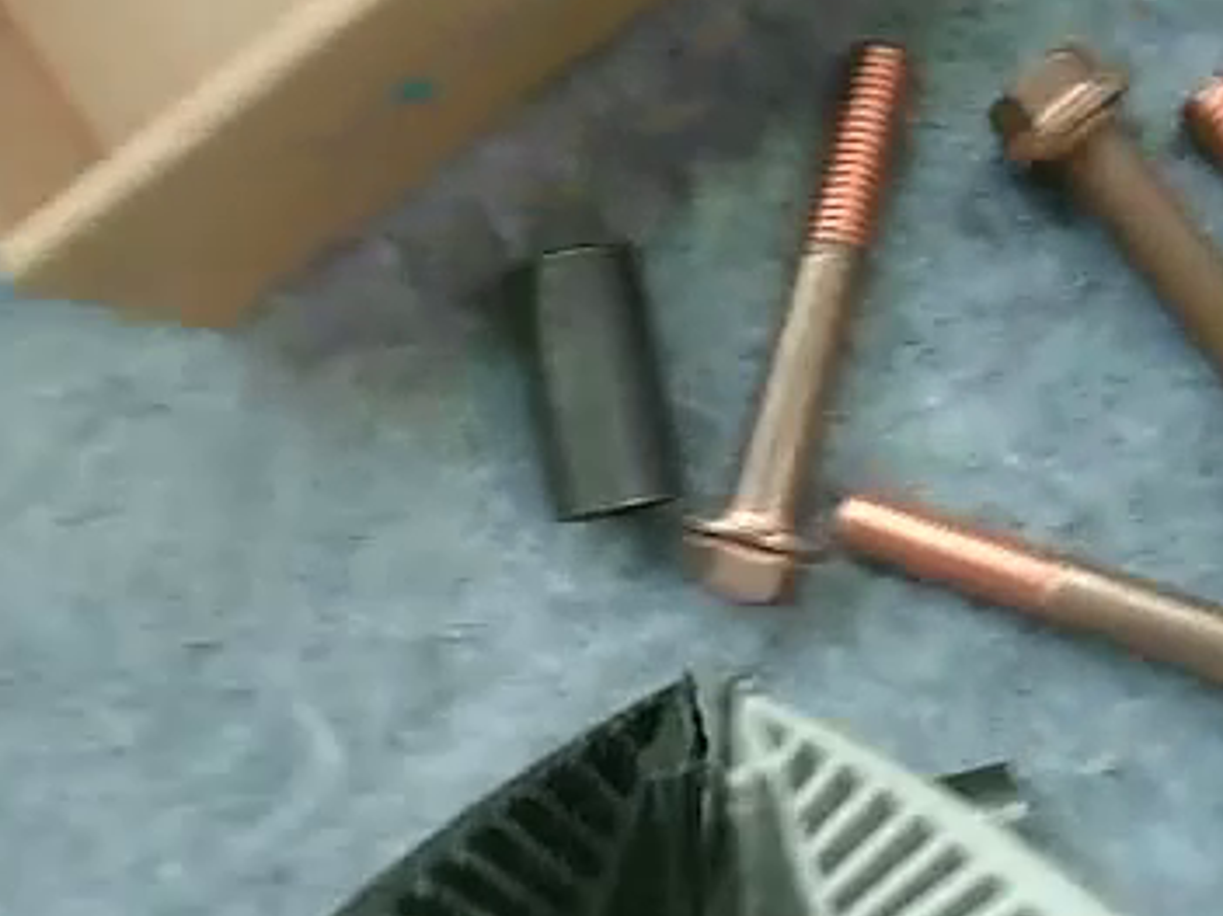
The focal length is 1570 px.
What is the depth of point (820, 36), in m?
0.214
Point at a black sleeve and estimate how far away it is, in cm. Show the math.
Location: (590, 374)
Edges: (574, 245), (619, 513)
Size in pixels = √((619 - 574)² + (513 - 245)²) = 272 px
Actual size ≈ 3.5 cm
Depth = focal length · actual size / size in pixels = 1570 · 3.5 / 272 = 20.2 cm
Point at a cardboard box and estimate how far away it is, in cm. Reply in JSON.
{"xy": [381, 12], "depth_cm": 17.1}
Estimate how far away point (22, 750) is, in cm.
22.4
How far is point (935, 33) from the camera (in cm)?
21.2
